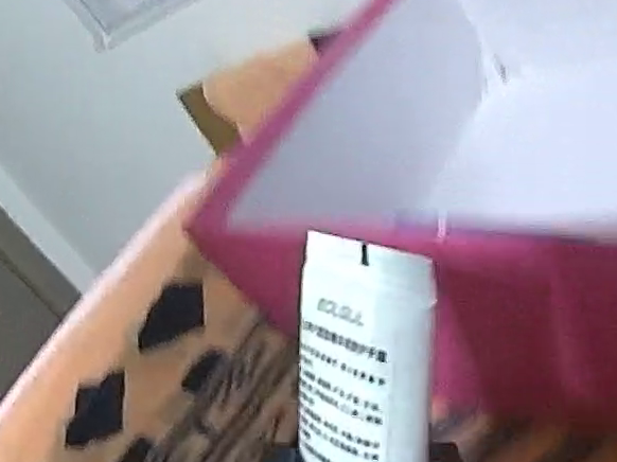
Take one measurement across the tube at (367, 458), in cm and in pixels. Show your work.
Real span: about 2.2 cm
Endpoints: (300, 456), (426, 461)
Span in pixels = sqrt((426 - 300)^2 + (461 - 456)^2) = 126 px
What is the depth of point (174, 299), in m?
0.447
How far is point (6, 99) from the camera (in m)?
0.978
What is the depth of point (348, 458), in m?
0.105
